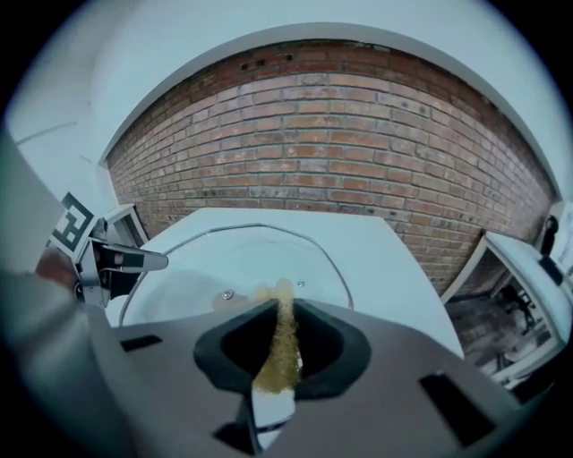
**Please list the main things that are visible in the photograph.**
Brick wall, white table, cable loop, gripper jaws, yellowish object, black-and-white marker

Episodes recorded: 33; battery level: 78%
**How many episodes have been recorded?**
A total of 33 episodes have been recorded.

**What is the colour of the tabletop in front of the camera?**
White

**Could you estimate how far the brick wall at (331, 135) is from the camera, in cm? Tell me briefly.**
Around 43.9 centimeters.

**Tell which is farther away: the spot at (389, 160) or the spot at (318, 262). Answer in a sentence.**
The spot at (389, 160) sits farther back.

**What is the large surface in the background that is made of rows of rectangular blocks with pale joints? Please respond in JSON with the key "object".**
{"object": "brick wall"}

